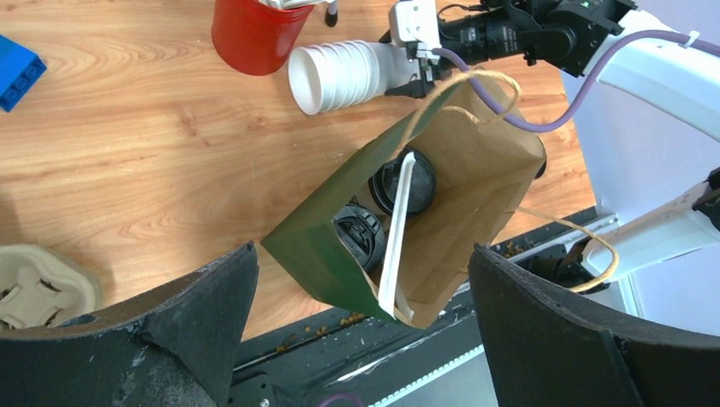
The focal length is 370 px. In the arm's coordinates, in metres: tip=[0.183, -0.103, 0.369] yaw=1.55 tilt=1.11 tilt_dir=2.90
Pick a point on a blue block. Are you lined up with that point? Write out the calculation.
Blue block: pixel (23, 68)
Where the gripper would land if it went straight down: (245, 262)
Offset right in the picture ≈ -0.237 m
Offset up in the picture ≈ 0.191 m
Picture right, in the arm's axes = (cos(yaw), sin(yaw)) = (cos(1.55), sin(1.55)) = (0.021, 1.000)
Picture up, in the arm's axes = (-sin(yaw), cos(yaw)) = (-1.000, 0.021)
Move = offset right × picture right + offset up × picture up = -0.237 × (0.021, 1.000) + 0.191 × (-1.000, 0.021) = (-0.196, -0.233) m
Target = tip + move = (0.183, -0.103) + (-0.196, -0.233) = (-0.013, -0.336) m
Distance to move = √((-0.196)² + (-0.233)²) = 0.304 m
Lined up (within 0.02 m)? 0.304 ≥ 0.02, so no
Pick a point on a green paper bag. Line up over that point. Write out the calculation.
Green paper bag: pixel (486, 157)
Where the gripper would land if it went straight down: (245, 262)
Offset right in the picture ≈ 0.225 m
Offset up in the picture ≈ 0.119 m
Picture right, in the arm's axes = (cos(yaw), sin(yaw)) = (cos(1.55), sin(1.55)) = (0.021, 1.000)
Picture up, in the arm's axes = (-sin(yaw), cos(yaw)) = (-1.000, 0.021)
Move = offset right × picture right + offset up × picture up = 0.225 × (0.021, 1.000) + 0.119 × (-1.000, 0.021) = (-0.114, 0.227) m
Target = tip + move = (0.183, -0.103) + (-0.114, 0.227) = (0.069, 0.124) m
Distance to move = √((-0.114)² + 0.227²) = 0.254 m
Lined up before the move (within 0.02 m)? 0.254 ≥ 0.02, so no
